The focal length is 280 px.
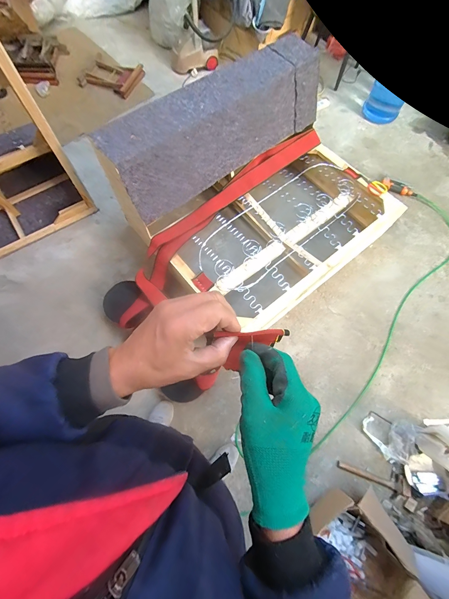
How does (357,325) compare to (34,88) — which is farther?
(34,88)

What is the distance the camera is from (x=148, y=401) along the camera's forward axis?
4.302 feet

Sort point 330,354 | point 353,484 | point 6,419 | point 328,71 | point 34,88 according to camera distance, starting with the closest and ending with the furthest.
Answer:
1. point 6,419
2. point 353,484
3. point 330,354
4. point 34,88
5. point 328,71

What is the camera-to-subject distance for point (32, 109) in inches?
43.87

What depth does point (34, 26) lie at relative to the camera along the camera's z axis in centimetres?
180.1

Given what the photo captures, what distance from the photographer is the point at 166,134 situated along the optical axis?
1.15 m

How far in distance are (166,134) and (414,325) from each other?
156.6 cm

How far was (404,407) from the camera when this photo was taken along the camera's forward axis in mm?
1364

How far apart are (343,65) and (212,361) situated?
2.50 metres

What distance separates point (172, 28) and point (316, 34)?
3.474 ft

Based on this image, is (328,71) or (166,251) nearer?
(166,251)

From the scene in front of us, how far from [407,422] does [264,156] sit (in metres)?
1.52

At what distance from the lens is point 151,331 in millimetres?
295

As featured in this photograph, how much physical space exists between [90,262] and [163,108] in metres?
0.91

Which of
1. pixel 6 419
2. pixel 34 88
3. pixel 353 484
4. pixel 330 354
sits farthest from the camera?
pixel 34 88

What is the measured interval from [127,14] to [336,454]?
10.247 feet

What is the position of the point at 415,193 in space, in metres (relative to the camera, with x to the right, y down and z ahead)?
(1.251, -0.695, 1.826)

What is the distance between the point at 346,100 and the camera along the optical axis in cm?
206.1

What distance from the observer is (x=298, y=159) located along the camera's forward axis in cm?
159.2

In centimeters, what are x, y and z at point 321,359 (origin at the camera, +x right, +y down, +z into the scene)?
(51.4, 31.7, 148.6)

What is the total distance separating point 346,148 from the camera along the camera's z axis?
6.346 ft

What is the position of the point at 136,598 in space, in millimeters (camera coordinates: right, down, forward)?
(-50, 172, 161)

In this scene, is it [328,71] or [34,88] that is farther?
[328,71]
